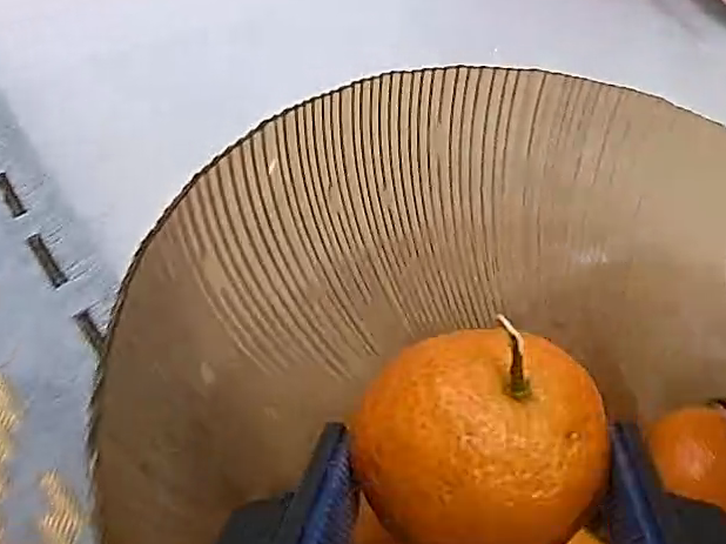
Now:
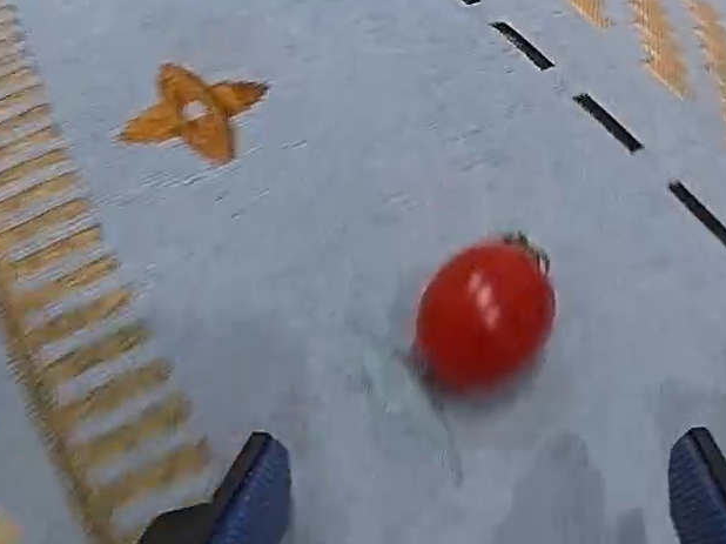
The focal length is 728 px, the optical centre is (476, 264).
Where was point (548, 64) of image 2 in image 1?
out of view
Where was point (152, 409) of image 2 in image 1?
out of view
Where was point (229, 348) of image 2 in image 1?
out of view
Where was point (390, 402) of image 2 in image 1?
out of view
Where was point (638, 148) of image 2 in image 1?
out of view
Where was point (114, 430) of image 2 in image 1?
out of view
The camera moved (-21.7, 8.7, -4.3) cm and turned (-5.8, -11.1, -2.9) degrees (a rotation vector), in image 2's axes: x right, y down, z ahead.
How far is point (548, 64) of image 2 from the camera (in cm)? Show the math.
Match in image 1: out of view, so can't triangulate
Estimated depth ≈ 22.3 cm
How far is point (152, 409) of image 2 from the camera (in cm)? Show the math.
Match in image 1: out of view, so can't triangulate
Estimated depth ≈ 13.7 cm
